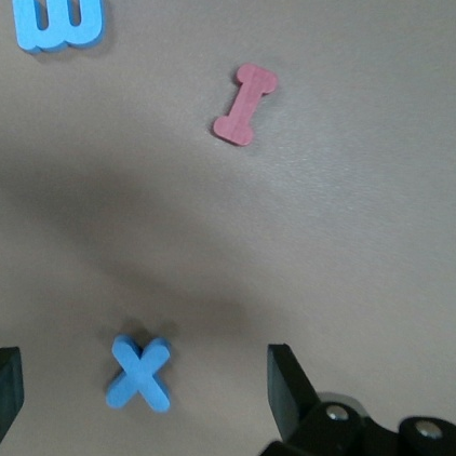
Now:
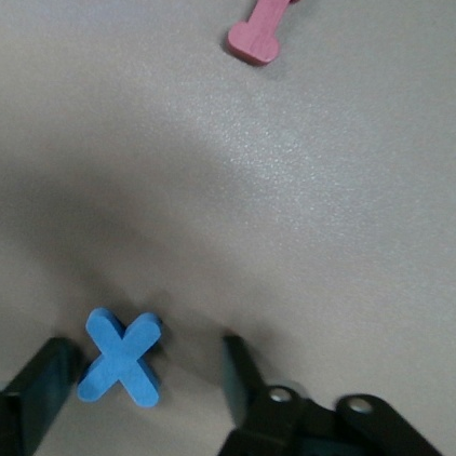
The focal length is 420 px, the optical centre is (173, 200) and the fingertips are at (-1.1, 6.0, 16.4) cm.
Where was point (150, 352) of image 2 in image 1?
[162, 369]
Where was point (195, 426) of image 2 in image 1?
[199, 425]
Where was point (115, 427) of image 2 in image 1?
[137, 428]
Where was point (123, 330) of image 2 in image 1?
[141, 352]
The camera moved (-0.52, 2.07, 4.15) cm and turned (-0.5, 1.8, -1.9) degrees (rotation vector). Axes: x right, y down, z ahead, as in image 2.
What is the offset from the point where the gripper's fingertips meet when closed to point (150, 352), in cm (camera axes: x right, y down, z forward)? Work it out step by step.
Match in image 1: (162, 369)
Lens distortion: small
Corrected for the turn = (162, 369) rotated by (0.5, -1.8, 1.9) degrees = (143, 364)
Disparity in y = 364 - 352 = 12 px
Pixels from centre = 364 - 200 = 164 px
Depth = (focal length · move down - pixels from centre · move ahead) / disparity = (420 · 2.07 - 164 · 4.15) / 12 = (869.4 - 680.6) / 12 = 188.8 / 12 = 15.7 cm
Right of the camera = (x - centre x) · depth / focal length = (150 - 173) · 15.7 / 420 = -0.9 cm
Down from the camera = (y - centre y) · depth / focal length = (352 - 200) · 15.7 / 420 = 5.7 cm
From the fingertips = (right, down, depth) - fingertips = (-0.9, 5.7, 15.7) - (-1.1, 6.0, 16.4) = (0.2, -0.3, -0.7) cm
Between the fingers? yes
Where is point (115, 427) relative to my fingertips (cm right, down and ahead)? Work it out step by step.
Match in image 1: (137, 428)
Lens distortion: small
Corrected for the turn = (137, 428) rotated by (0.5, -1.8, 1.9) degrees = (116, 423)
Disparity in y = 423 - 427 = -4 px, too small to triangulate
Depth ≈ 15.1 cm
Right of the camera = (x - centre x) · depth / focal length = (115 - 173) · 15.1 / 420 = -2.1 cm
Down from the camera = (y - centre y) · depth / focal length = (427 - 200) · 15.1 / 420 = 8.2 cm
From the fingertips = (right, down, depth) - fingertips = (-2.1, 8.2, 15.1) - (-1.1, 6.0, 16.4) = (-1.0, 2.2, -1.3) cm
Between the fingers? no
